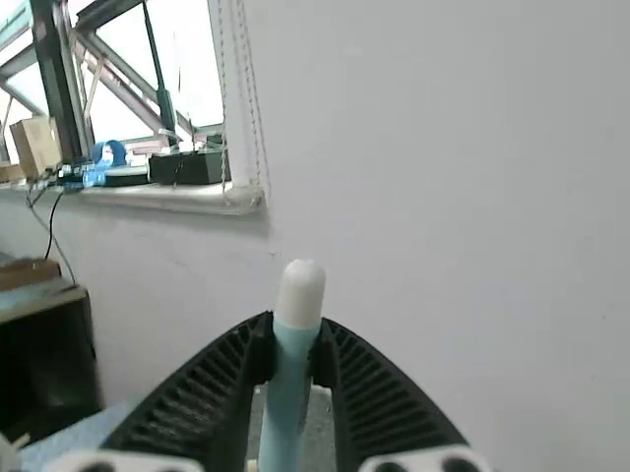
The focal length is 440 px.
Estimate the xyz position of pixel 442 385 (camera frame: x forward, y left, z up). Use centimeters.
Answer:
(46.2, -12.3, -15.5)

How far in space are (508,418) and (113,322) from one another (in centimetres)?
97.5

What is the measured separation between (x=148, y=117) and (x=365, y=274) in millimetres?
935

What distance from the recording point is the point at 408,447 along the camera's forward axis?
8.1 centimetres

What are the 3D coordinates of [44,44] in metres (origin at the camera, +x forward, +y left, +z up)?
(1.266, 0.798, 0.551)

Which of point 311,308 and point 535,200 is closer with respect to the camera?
point 311,308

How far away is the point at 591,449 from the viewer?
14.61 inches

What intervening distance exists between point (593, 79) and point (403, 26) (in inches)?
6.71

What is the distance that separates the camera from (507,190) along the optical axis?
379 millimetres

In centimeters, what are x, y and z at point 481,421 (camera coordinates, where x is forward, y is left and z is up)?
(43.9, -15.6, -18.2)

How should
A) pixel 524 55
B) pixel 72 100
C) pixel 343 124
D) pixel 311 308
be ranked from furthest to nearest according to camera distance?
pixel 72 100
pixel 343 124
pixel 524 55
pixel 311 308

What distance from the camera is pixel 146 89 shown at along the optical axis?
1.16 m

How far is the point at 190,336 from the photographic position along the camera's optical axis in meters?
0.84

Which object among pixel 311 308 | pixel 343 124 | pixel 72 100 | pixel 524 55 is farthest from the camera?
pixel 72 100

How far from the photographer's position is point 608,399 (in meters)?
0.35

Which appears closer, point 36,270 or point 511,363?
point 511,363

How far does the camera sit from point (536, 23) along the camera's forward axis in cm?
33.7

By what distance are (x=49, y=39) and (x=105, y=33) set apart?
18.7 centimetres

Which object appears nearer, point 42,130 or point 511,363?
point 511,363

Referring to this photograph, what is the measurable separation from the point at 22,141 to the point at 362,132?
141.6 centimetres

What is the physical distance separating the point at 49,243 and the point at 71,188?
283 millimetres

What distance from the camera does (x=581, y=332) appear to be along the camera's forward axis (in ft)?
1.18

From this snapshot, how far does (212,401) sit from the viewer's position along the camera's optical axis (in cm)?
9.1
